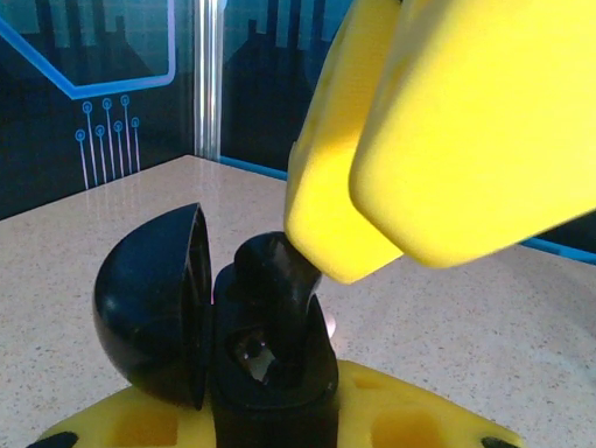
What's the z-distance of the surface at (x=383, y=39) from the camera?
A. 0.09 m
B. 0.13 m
A
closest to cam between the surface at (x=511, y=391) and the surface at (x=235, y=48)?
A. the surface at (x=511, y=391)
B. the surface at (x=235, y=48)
A
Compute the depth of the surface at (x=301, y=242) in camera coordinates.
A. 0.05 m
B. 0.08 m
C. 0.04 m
B
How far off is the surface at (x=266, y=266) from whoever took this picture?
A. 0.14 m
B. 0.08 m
B
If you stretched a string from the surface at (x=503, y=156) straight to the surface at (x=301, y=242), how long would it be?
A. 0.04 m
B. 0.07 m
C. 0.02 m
A
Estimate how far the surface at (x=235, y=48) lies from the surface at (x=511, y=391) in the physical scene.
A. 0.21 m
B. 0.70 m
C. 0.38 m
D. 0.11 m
B
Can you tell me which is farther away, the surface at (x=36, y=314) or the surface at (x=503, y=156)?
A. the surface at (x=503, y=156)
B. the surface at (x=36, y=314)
B
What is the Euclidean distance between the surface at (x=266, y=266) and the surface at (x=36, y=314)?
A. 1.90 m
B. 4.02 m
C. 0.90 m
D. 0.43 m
D
